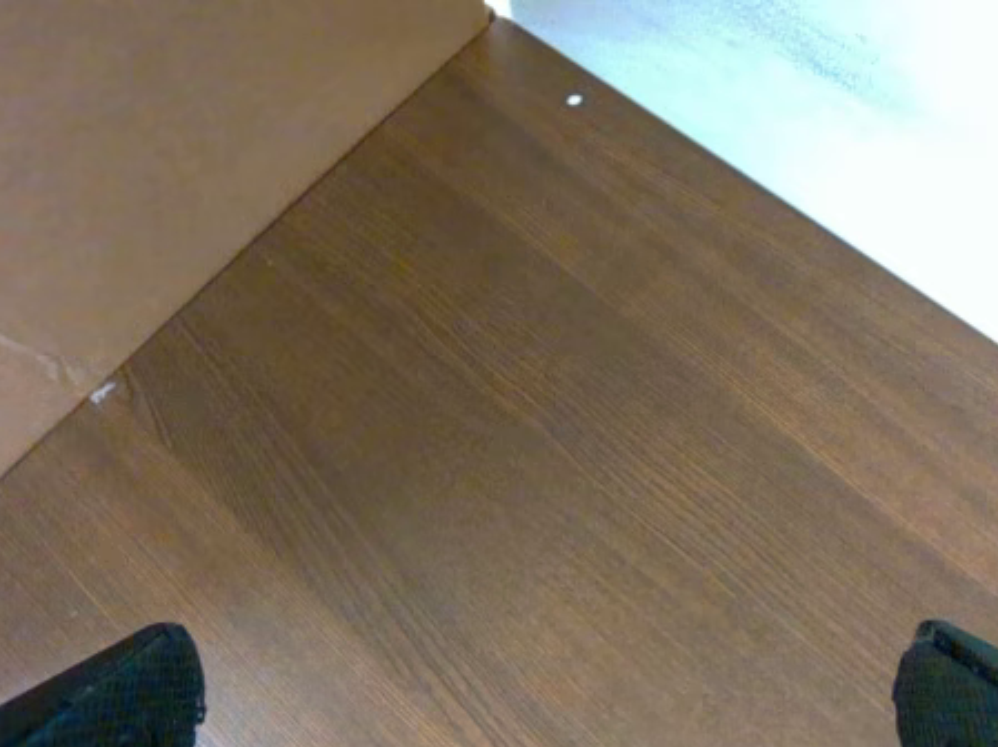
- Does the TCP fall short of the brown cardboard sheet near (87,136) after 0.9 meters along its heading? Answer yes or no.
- No
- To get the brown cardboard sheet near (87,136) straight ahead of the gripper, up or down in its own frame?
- Shift up.
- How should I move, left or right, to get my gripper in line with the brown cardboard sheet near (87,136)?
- The brown cardboard sheet near (87,136)? left.
